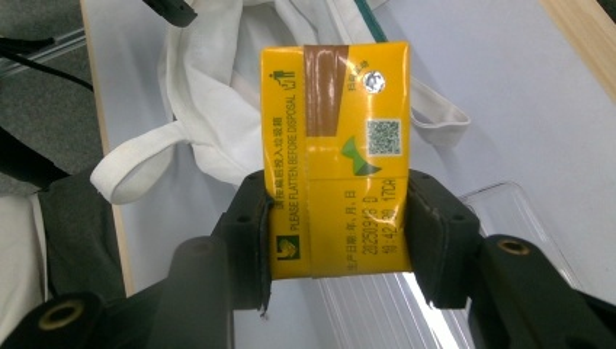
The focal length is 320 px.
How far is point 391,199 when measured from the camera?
8.8 cm

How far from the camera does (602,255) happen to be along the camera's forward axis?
27.2 centimetres

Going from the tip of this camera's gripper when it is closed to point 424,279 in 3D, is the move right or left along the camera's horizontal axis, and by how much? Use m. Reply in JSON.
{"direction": "right", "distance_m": 0.021}

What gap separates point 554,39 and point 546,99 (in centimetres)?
7.2

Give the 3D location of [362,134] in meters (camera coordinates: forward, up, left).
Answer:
(0.086, 0.011, -0.015)

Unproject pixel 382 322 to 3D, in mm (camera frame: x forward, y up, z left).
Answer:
(273, -129, -65)

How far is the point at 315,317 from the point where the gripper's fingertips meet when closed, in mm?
206

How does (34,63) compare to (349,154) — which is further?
(34,63)

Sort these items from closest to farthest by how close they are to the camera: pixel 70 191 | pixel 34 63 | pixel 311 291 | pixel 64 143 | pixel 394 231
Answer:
pixel 394 231
pixel 311 291
pixel 70 191
pixel 34 63
pixel 64 143

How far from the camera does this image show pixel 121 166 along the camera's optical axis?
0.23 meters

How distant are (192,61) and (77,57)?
1.30 meters

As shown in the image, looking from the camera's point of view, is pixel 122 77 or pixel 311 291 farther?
pixel 122 77

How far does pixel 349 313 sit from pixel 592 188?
0.25 m

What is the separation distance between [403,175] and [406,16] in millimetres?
333

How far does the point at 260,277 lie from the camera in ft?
0.25

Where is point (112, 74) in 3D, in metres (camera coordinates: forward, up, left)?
(0.373, 0.118, 0.232)

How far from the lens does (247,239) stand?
2.85 inches

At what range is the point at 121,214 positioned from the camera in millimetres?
324

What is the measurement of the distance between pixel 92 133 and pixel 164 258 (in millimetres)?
1089

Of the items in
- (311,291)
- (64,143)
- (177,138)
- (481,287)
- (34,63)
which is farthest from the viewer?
(64,143)

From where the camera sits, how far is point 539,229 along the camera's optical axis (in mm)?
283

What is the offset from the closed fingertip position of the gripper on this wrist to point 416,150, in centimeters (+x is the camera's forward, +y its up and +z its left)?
(20.0, 3.0, -9.9)

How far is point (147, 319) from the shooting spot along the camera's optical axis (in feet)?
0.20

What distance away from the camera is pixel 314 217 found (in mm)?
89

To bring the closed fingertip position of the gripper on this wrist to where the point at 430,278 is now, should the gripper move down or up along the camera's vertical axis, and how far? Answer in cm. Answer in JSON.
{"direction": "down", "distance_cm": 1.9}

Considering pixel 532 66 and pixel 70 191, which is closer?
pixel 532 66

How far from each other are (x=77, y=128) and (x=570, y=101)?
1401 millimetres
